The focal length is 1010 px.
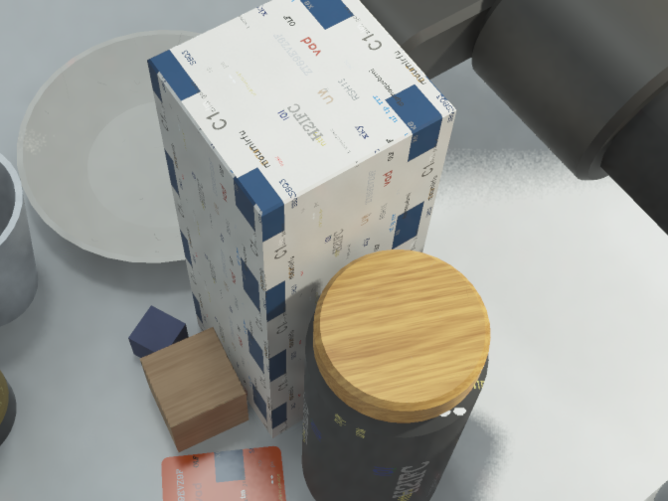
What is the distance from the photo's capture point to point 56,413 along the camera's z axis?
1.507 ft

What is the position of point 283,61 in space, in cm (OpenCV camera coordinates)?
(-1.6, -5.9, 31.1)

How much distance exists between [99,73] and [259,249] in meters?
0.268

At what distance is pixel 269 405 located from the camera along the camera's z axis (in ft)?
1.379

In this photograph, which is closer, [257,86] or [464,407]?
[257,86]

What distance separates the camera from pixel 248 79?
0.307m

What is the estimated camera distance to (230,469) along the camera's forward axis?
17.67 inches

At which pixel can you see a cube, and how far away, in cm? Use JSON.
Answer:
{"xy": [196, 389], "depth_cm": 43.0}

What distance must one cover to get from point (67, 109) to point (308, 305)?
0.758 feet

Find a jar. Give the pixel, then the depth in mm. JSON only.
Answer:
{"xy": [390, 377], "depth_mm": 313}

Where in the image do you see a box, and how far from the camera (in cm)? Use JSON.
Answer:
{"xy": [292, 173], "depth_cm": 29.1}

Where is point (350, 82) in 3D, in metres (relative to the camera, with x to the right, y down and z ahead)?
(0.005, -0.052, 0.308)

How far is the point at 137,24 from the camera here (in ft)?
1.878

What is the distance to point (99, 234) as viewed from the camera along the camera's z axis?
48.8 centimetres

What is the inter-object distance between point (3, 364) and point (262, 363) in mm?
152

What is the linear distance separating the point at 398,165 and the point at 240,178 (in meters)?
0.052

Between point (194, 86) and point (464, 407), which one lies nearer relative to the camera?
point (194, 86)

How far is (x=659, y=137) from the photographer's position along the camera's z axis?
0.336 m

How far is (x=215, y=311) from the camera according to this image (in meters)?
0.424
